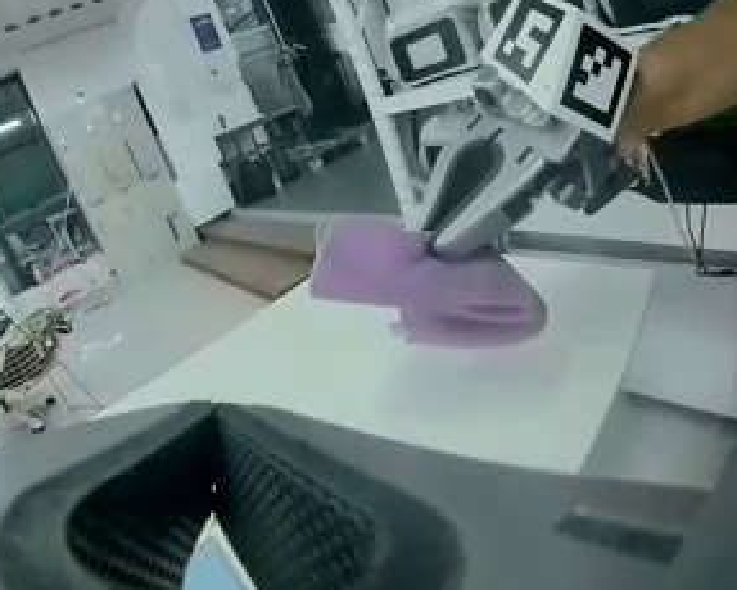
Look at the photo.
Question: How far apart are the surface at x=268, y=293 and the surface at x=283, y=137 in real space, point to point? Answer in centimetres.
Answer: The distance is about 290.4 cm.

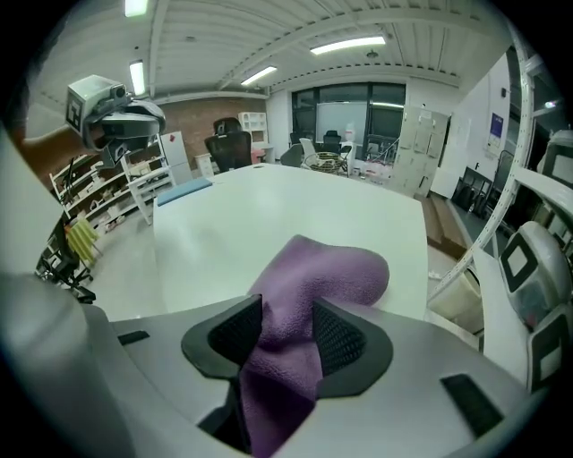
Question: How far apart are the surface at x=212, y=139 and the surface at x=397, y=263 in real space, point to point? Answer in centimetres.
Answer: The distance is about 165.5 cm.

